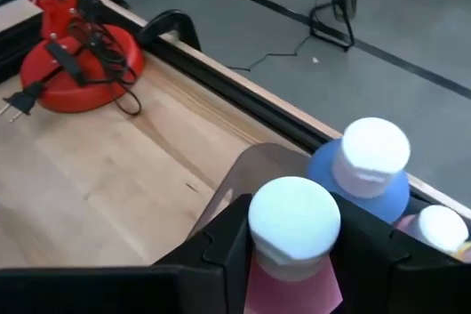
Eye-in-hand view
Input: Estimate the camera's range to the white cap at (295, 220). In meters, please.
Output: 0.084 metres
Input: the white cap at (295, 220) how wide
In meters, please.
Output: 0.025 metres
